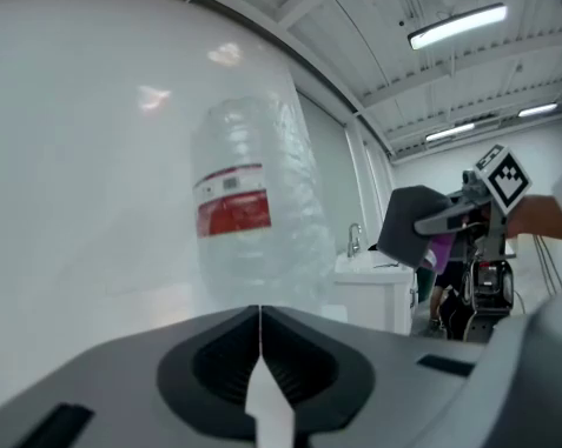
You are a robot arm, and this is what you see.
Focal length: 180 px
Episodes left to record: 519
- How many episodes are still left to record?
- 519 episodes
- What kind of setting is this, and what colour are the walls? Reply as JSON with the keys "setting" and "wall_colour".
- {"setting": "indoor room", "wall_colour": "white"}
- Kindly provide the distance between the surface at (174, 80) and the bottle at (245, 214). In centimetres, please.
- about 76.7 cm
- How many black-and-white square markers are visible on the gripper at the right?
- One marker
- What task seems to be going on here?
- Grippers seem to be being used to handle a clear plastic bottle.
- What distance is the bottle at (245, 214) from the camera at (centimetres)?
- about 24.5 cm
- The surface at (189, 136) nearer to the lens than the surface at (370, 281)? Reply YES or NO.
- YES
